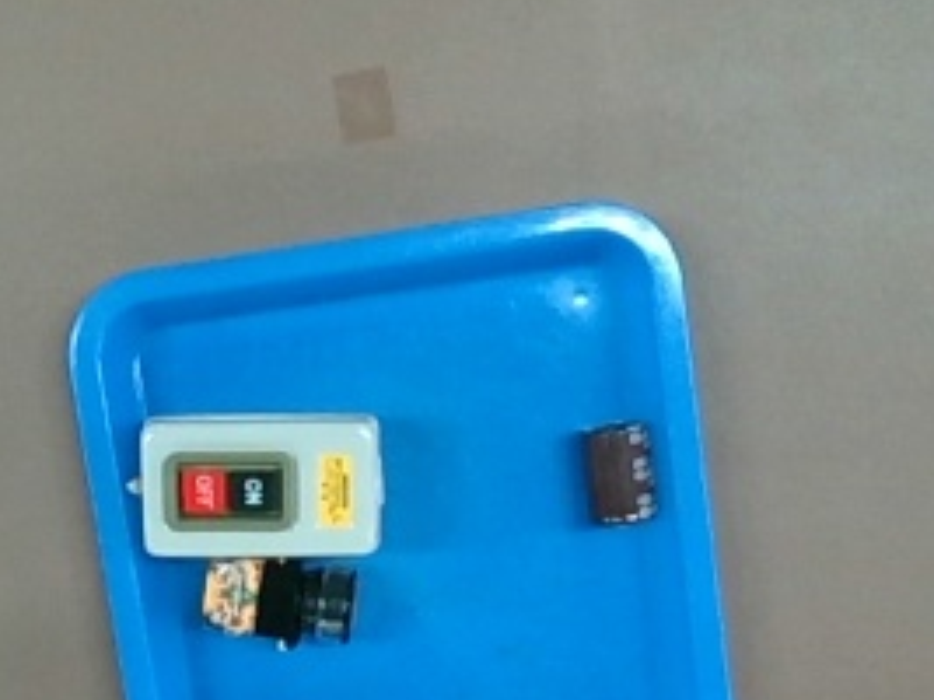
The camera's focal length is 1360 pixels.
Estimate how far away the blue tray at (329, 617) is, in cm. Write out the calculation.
True span ≈ 26.1 cm
Edges: (121, 647), (713, 563)
Apparent span = √((713 − 121)² + (647 − 563)²) = 598 px
Depth = focal length × true span / apparent span = 1360 × 26.1 / 598 = 59.4 cm
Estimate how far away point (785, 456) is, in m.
0.610
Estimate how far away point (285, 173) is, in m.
0.596
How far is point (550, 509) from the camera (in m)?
0.614
